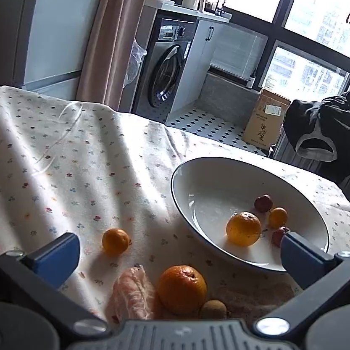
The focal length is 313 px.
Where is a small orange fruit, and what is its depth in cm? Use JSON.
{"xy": [116, 241], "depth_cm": 27.4}
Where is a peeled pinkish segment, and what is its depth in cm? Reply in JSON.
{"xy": [132, 295], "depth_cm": 22.5}
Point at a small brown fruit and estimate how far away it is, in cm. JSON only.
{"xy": [213, 308], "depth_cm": 23.5}
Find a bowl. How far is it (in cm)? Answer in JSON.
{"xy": [175, 192], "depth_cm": 33.6}
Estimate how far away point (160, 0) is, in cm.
148.5
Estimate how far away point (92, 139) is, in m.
0.450
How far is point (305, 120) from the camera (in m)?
1.215
